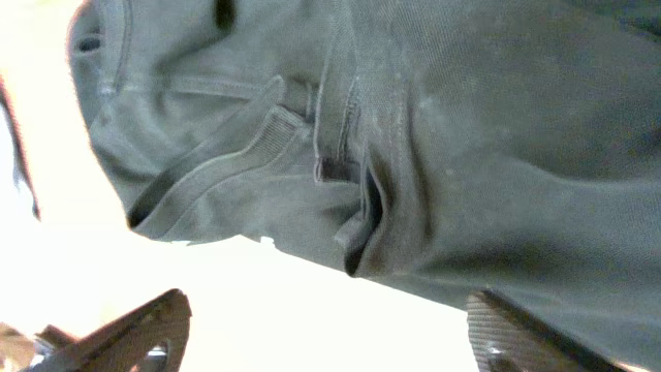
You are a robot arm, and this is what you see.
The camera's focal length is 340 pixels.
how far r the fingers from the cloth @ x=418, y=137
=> 8.4 cm away.
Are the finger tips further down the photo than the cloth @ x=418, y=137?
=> Yes.
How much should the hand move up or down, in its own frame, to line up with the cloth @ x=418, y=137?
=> You'd move 2.9 cm up.
